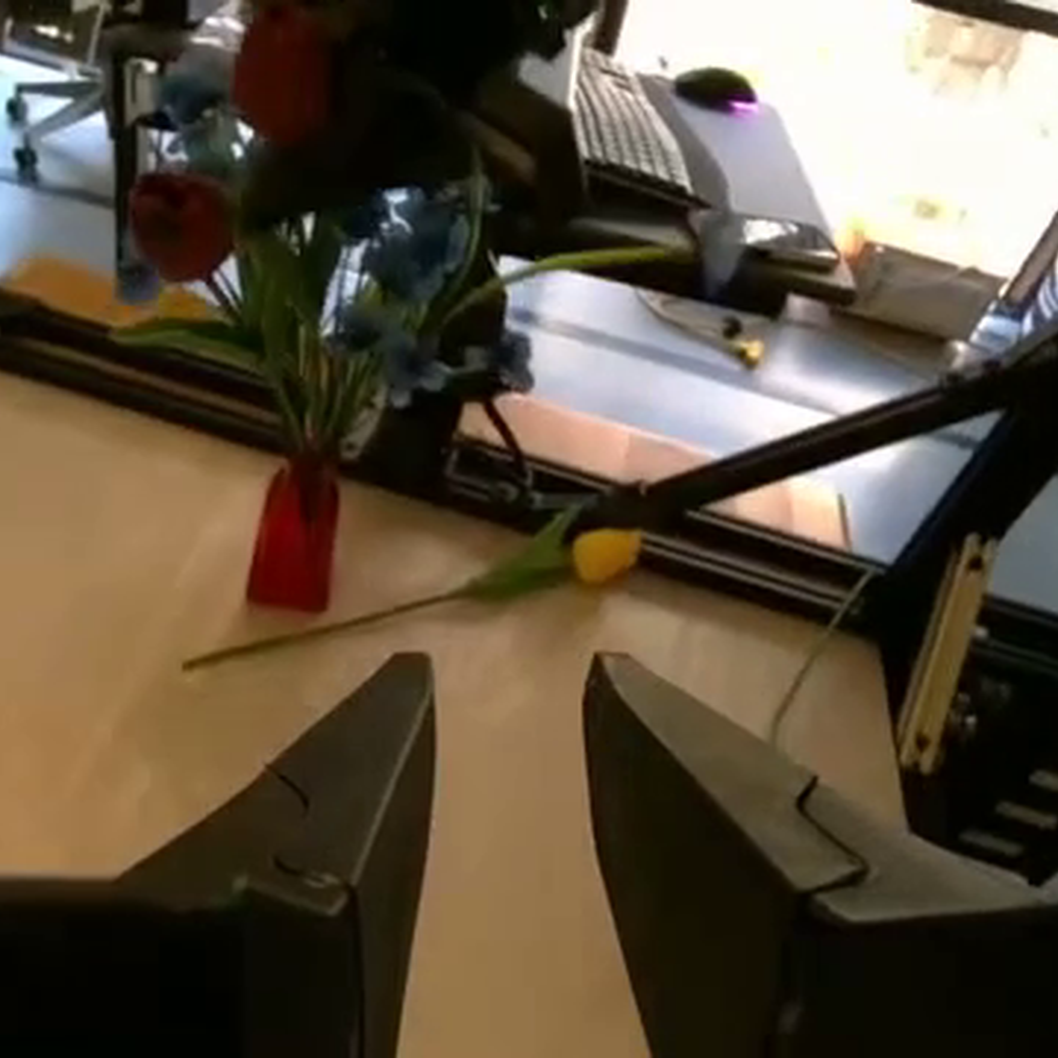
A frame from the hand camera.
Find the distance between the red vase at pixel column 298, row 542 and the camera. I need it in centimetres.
56.7
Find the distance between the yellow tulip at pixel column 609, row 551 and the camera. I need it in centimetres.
67.0
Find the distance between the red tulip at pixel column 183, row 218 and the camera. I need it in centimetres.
34.3
